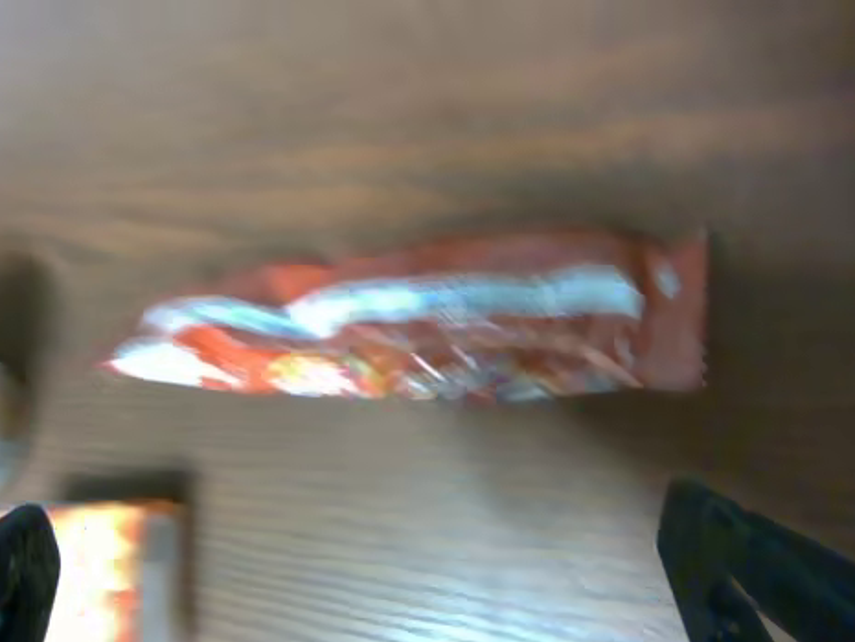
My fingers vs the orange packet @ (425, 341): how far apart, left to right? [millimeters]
24 mm right

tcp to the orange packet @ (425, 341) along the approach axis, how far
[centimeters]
roughly 9.3 cm

